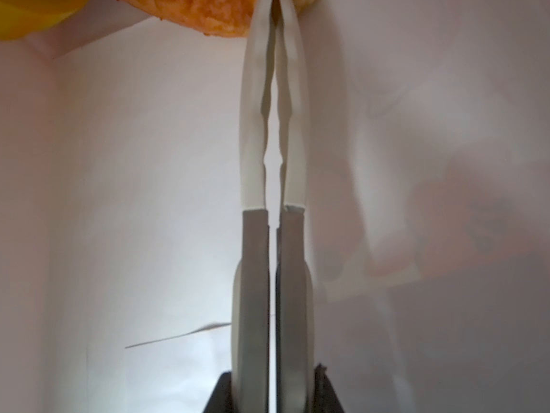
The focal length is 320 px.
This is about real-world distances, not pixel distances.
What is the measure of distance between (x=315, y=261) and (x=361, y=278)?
0.072ft

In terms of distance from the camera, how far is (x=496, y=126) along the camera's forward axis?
131mm

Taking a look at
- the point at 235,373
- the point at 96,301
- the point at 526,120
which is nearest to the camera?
the point at 235,373

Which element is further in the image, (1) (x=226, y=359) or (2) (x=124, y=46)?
(2) (x=124, y=46)

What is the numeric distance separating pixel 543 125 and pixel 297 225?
0.11 m

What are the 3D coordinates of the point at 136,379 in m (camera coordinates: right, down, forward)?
(-0.063, 0.073, 0.146)

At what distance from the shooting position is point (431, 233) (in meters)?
0.14

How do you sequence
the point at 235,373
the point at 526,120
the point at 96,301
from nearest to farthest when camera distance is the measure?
1. the point at 235,373
2. the point at 526,120
3. the point at 96,301

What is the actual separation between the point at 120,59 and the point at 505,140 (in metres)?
0.18

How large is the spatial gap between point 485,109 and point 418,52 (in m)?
0.04

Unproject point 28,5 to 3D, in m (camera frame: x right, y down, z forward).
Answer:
(-0.098, -0.075, 0.127)

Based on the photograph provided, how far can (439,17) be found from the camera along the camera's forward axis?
135 mm

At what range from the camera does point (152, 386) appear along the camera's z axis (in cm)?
14.4

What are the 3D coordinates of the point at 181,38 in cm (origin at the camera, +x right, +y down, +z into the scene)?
(-4.5, -7.6, 15.5)

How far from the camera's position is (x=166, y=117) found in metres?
0.15

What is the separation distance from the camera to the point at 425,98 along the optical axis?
13.7 centimetres

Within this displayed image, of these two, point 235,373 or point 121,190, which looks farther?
point 121,190

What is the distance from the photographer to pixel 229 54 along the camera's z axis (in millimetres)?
150

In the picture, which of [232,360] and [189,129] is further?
[189,129]

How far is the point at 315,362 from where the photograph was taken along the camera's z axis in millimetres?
148

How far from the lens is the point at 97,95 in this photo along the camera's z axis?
0.536ft

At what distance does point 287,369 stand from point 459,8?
0.15 meters
